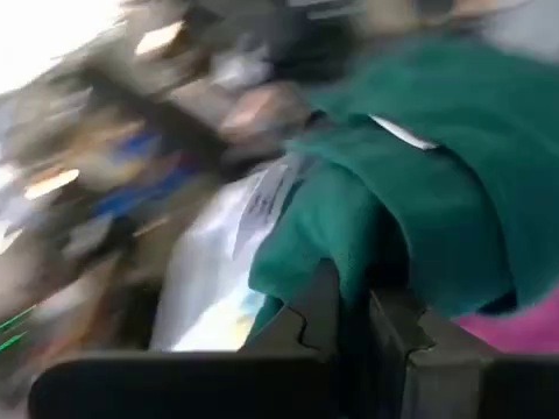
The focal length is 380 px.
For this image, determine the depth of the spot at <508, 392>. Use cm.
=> 3.4 centimeters or so.
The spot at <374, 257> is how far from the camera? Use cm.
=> I'd say 9.3 centimeters.
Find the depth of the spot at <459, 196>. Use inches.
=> The spot at <459, 196> sits about 3.9 inches away.
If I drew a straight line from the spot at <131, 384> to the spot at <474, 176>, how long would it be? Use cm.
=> Close to 10.2 centimeters.
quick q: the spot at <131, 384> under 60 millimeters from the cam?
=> yes
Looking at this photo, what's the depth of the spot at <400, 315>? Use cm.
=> I'd estimate 6.8 centimeters.
